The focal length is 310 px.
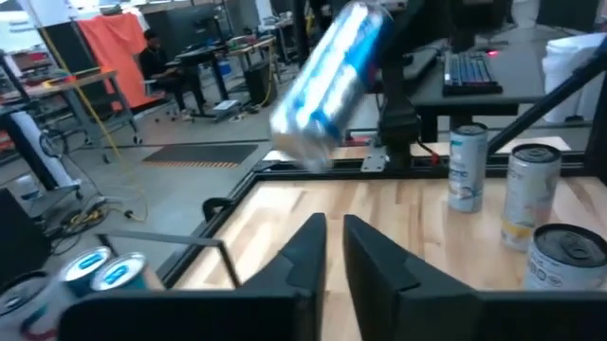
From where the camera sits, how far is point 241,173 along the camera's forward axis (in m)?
2.797

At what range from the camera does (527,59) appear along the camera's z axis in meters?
1.071

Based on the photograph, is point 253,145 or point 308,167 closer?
point 308,167

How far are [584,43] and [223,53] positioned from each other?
3.858m

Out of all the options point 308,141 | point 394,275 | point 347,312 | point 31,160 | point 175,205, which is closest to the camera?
point 394,275

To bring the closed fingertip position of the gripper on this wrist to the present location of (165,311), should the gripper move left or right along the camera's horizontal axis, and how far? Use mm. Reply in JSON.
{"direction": "left", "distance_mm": 26}

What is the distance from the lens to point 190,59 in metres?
4.031

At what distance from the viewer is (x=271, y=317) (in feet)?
0.115

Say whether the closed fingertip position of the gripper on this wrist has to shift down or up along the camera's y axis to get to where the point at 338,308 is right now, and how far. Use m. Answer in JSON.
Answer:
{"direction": "down", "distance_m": 0.173}

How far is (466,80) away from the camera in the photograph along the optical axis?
0.917 metres

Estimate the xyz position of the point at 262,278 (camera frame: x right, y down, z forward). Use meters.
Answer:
(-0.009, 0.021, 0.062)

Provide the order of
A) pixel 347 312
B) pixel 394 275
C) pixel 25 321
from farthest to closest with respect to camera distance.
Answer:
pixel 347 312 → pixel 25 321 → pixel 394 275

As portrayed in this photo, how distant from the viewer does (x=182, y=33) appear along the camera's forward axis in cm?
393.0

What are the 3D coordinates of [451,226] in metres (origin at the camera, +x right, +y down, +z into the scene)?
(0.254, 0.094, 0.534)

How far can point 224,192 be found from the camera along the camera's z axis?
8.352ft

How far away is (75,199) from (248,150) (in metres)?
1.736

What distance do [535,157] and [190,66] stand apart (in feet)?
14.613

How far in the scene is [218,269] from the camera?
0.555m

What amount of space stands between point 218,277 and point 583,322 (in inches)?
22.06

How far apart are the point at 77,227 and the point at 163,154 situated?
1.301m

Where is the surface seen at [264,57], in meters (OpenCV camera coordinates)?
(-0.675, -1.866, 4.931)

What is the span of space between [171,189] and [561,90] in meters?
2.812

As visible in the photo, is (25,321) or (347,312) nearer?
(25,321)

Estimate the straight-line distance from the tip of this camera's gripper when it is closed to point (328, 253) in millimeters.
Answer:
445

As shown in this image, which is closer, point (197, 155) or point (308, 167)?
point (308, 167)

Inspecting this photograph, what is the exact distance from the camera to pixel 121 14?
14.999 feet

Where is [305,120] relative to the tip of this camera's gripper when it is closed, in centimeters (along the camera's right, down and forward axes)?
(-1.0, -5.3, 9.2)
